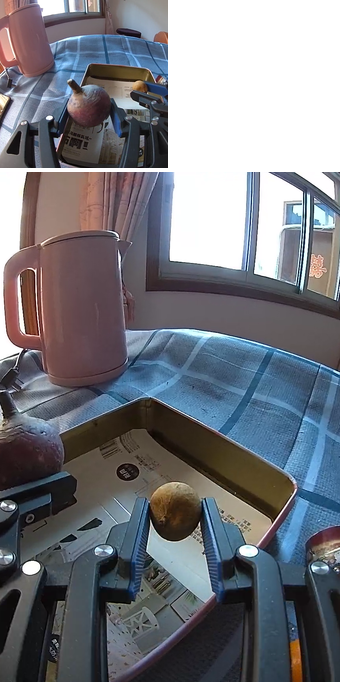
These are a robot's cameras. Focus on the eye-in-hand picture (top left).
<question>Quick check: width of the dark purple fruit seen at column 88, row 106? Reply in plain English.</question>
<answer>Looks like 4.6cm.</answer>
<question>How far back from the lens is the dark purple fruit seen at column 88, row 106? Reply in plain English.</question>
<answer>Roughly 7.9cm from the viewpoint.</answer>
